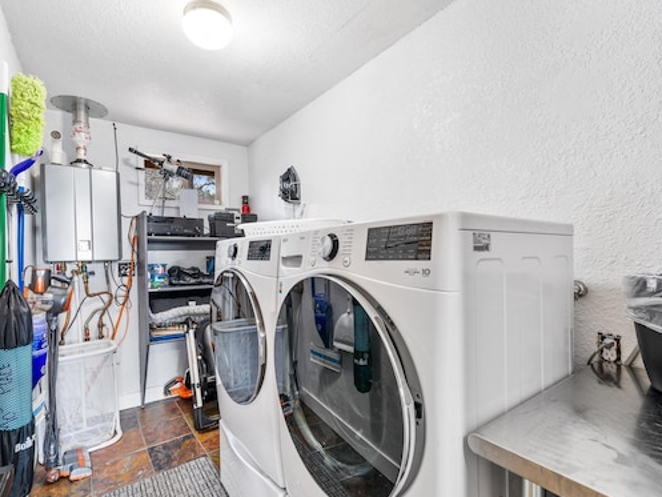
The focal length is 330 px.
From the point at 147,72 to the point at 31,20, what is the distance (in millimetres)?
574

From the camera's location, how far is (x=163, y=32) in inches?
66.1

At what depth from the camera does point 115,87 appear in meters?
2.18

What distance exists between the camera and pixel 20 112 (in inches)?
56.9

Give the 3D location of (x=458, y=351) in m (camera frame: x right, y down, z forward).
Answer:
(0.25, 0.20, 0.67)

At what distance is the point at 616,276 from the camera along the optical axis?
3.89 feet

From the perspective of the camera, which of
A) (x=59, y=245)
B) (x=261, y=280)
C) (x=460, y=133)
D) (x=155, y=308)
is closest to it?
(x=261, y=280)

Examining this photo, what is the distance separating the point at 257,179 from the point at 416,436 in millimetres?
2905

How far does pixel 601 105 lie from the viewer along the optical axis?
3.99 feet

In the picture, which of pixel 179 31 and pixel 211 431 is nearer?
pixel 179 31

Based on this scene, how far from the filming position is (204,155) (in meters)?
3.17

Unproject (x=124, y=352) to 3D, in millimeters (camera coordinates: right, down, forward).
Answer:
(-1781, 892, 2673)

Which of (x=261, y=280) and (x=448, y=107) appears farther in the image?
(x=448, y=107)

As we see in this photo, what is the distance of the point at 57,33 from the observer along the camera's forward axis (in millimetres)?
1649

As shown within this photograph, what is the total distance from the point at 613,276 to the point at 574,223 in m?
0.21

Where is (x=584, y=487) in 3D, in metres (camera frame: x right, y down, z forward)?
(0.41, 0.39, 0.57)

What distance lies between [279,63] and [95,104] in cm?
145

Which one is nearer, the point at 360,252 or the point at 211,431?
the point at 360,252

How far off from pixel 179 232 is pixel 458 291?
251 cm

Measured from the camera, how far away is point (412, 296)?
27.7 inches

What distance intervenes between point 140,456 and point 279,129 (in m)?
2.65

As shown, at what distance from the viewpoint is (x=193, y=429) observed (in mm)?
2310

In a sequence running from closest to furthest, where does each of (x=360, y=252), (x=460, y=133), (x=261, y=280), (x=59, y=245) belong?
(x=360, y=252), (x=261, y=280), (x=460, y=133), (x=59, y=245)
